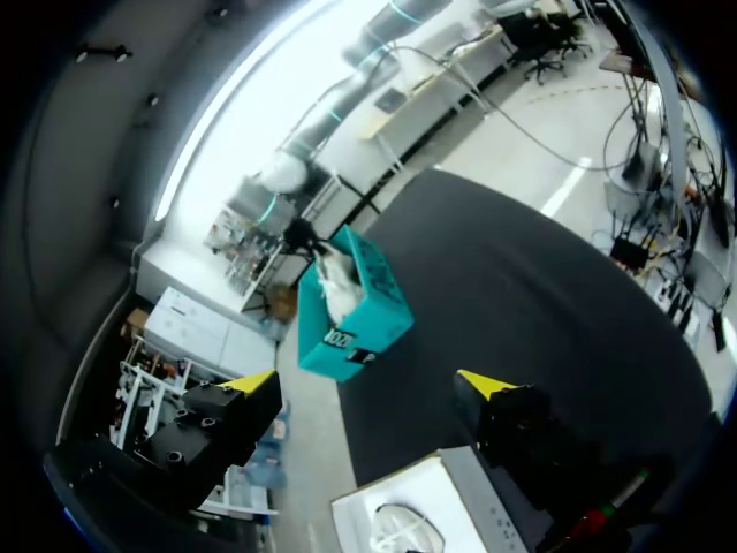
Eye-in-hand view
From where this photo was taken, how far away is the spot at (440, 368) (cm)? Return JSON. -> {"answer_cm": 46.2}
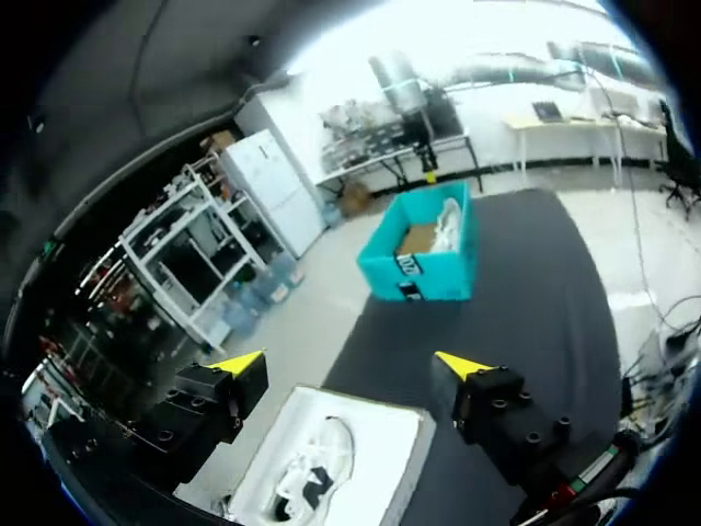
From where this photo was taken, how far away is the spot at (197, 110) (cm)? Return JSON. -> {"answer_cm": 215.9}
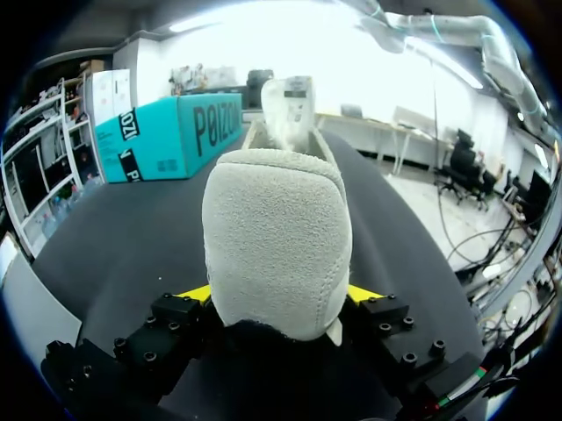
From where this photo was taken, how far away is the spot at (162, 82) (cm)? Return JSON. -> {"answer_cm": 226.7}
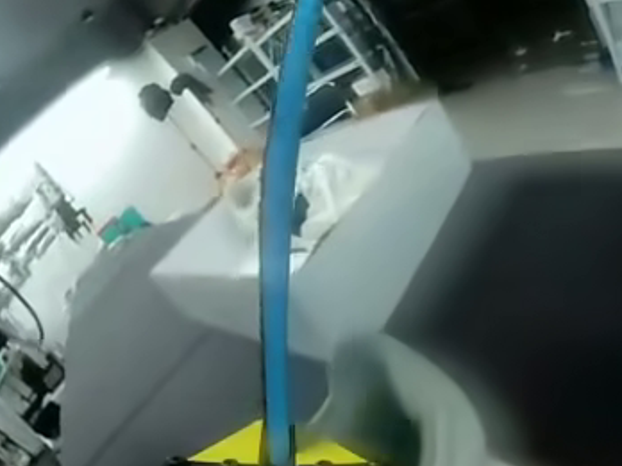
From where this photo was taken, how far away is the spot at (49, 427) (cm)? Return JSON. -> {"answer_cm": 164.4}
